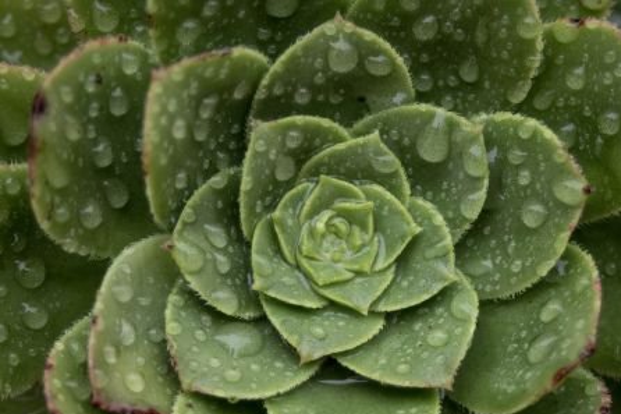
> Less than 70 mm between the lens and the broad outer leaf at x=91, y=149?
No
> Camera-to-spot at pixel x=212, y=176 range? Tell me briefly.
171 mm.
> How far from the camera would you say the spot at pixel x=442, y=88 is? Answer in a sentence.
The spot at pixel x=442, y=88 sits about 180 mm away.
> What's the distance from my viewpoint to the spot at pixel x=419, y=328? Tell me briefly.
Maybe 172 mm.
> From where this photo was taken, how far away is the spot at pixel x=478, y=233? Answer in a sentence.
I'd estimate 177 mm.
> how far the broad outer leaf at x=91, y=149 from the spot at pixel x=478, y=233
Tell me briefly.
roughly 51 mm
